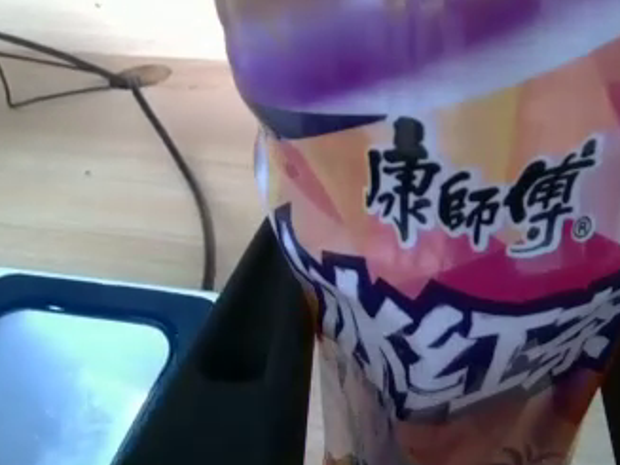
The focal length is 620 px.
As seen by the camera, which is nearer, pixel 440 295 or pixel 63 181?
pixel 440 295

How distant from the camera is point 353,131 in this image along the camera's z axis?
0.215ft

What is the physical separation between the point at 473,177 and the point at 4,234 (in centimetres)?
35.4

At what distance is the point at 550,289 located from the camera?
0.07 metres

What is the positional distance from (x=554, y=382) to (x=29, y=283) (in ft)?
0.58

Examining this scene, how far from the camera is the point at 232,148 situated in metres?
0.41

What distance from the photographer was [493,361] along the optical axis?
7.7 centimetres

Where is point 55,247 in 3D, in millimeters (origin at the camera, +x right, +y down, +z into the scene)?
(-131, 8, 349)

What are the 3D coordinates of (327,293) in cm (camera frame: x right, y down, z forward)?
(0.3, 0.8, 8.4)

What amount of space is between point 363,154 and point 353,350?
3.2 centimetres

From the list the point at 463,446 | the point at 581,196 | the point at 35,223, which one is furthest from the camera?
the point at 35,223

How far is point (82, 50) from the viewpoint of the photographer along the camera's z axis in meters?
0.57

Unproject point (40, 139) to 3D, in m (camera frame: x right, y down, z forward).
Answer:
(-0.181, -0.064, 0.455)

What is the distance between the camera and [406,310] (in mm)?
76

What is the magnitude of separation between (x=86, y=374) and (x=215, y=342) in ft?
0.35

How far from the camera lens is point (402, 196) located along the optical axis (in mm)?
67

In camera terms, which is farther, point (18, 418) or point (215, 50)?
point (215, 50)

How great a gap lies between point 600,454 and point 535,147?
0.18 meters

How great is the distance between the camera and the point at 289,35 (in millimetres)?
63

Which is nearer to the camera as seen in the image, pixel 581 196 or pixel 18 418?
pixel 581 196

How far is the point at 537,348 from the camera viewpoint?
0.08 m

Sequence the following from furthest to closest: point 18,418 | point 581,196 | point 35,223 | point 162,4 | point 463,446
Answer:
point 162,4 → point 35,223 → point 18,418 → point 463,446 → point 581,196
